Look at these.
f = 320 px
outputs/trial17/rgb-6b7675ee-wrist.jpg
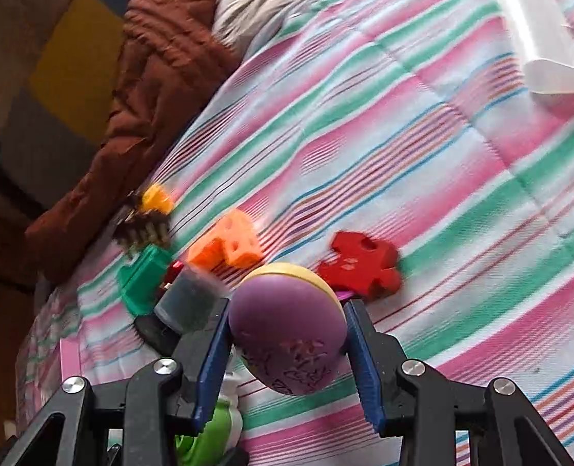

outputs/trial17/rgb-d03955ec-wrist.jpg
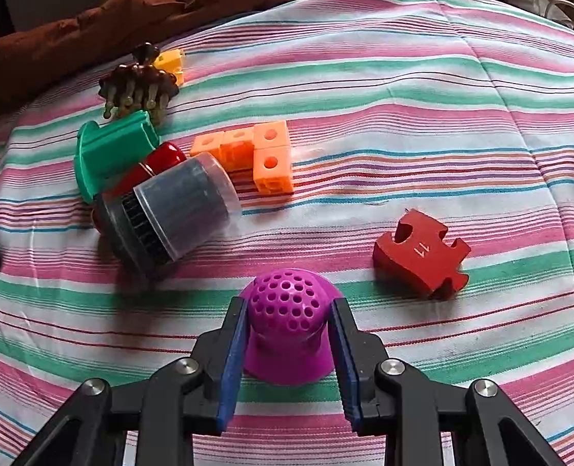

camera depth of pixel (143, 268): 134 mm.
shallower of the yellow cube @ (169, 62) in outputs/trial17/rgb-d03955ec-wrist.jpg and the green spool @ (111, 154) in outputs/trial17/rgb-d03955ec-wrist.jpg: The green spool.
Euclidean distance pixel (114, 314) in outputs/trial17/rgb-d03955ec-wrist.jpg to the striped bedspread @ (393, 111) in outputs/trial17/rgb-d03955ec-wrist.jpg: 218 mm.
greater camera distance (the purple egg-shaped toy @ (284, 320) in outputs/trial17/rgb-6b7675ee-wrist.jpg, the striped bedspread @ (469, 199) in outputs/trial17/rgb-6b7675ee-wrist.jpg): The striped bedspread.
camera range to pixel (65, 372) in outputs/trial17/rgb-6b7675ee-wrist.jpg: 311 mm.
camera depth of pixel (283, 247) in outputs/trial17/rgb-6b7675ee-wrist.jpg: 221 mm.
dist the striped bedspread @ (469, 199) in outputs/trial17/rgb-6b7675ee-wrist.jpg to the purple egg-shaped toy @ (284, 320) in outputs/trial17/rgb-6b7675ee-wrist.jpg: 126 mm.
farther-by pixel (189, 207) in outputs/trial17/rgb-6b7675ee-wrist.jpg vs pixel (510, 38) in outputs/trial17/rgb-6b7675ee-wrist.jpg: 159 mm.
